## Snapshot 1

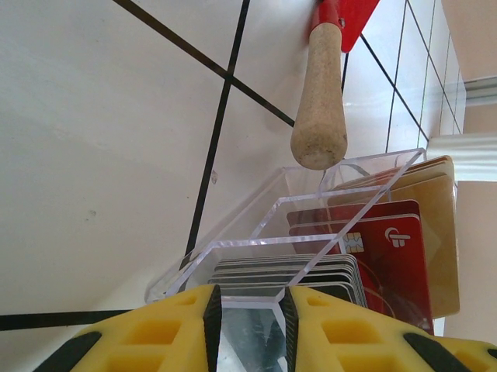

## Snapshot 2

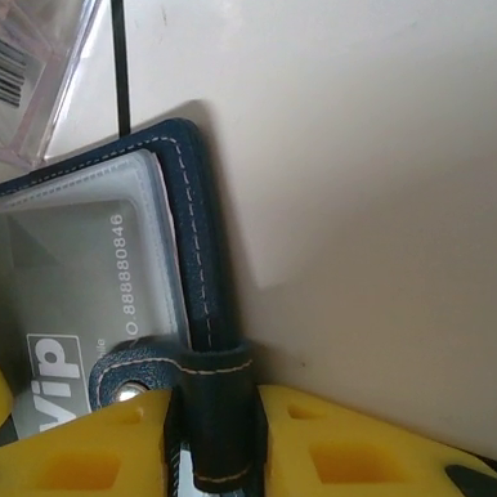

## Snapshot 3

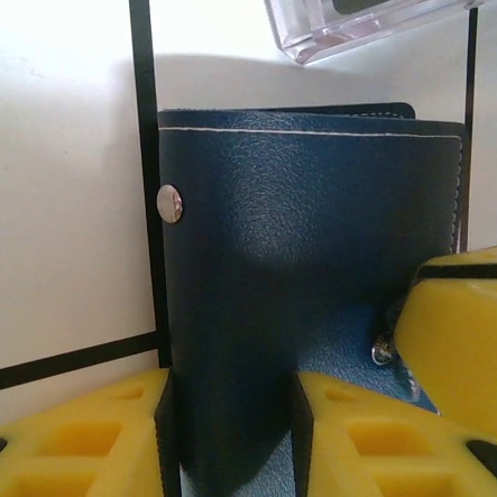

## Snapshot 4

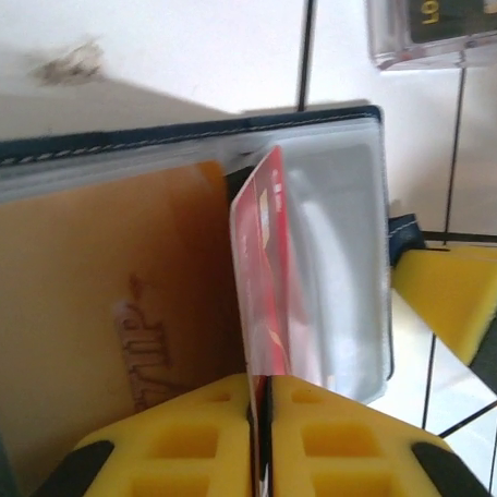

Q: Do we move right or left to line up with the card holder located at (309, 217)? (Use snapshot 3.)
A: From what I can see, right.
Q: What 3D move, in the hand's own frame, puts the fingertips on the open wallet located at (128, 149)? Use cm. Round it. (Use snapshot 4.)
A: 3 centimetres left, 5 centimetres up and 2 centimetres forward to reach the open wallet located at (128, 149).
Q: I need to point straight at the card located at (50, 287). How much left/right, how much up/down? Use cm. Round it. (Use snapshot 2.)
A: You'd go 4 centimetres left and 1 centimetre up.
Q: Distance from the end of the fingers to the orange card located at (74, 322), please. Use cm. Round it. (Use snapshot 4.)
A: 4 centimetres in a straight line.
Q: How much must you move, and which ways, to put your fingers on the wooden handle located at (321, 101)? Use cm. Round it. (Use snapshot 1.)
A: 3 centimetres right, 5 centimetres up and 6 centimetres forward from the fingertips.
